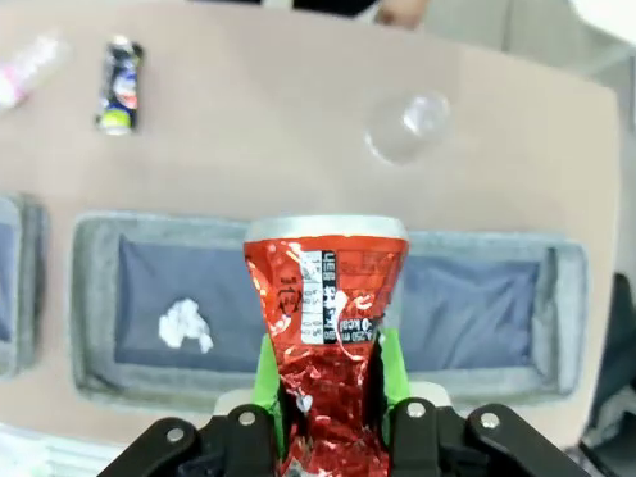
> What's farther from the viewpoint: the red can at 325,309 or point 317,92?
point 317,92
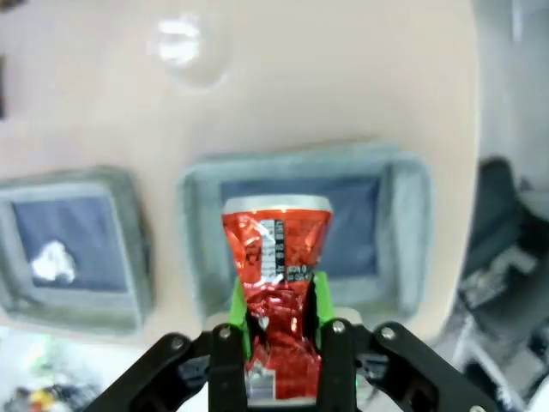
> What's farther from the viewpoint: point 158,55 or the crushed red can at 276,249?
point 158,55
